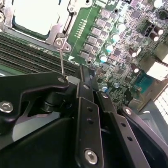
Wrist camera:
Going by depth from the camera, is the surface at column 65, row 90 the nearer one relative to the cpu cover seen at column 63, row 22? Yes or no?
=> yes
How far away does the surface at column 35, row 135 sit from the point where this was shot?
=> 7.0 centimetres, roughly.
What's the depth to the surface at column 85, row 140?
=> Roughly 6.9 centimetres from the viewpoint.
